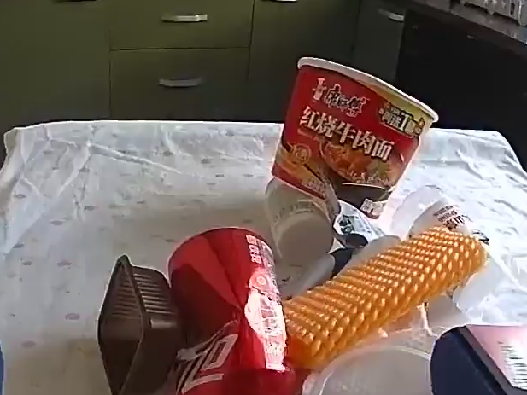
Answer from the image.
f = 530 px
So which is further, the dented red can at [235, 383] or the instant noodle cup?
[A] the instant noodle cup [B] the dented red can
A
What's the grasp width for the instant noodle cup?
[A] 41 centimetres [B] 21 centimetres [C] 11 centimetres
C
